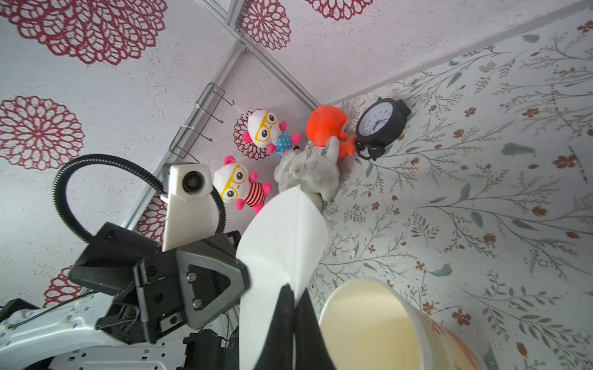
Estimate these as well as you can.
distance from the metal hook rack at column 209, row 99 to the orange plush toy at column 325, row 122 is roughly 39 centimetres
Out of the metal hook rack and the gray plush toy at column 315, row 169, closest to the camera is the gray plush toy.
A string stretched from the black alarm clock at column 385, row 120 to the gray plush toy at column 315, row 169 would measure 18 centimetres.
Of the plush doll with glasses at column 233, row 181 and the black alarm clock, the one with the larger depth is the plush doll with glasses.
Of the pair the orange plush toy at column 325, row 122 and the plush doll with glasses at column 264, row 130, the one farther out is the plush doll with glasses.
